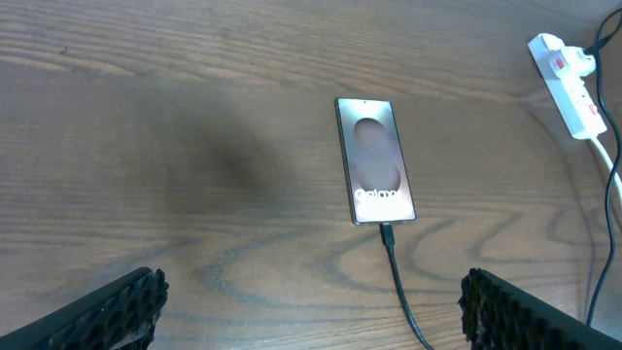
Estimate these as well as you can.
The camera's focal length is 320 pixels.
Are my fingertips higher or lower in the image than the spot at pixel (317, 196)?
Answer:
The fingertips are lower in the image.
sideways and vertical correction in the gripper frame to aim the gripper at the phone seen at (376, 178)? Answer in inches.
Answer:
Move 2.9 in right and 3.7 in down.
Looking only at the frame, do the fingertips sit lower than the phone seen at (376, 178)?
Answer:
Yes.
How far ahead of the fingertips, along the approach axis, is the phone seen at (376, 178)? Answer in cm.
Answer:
26.0 cm.
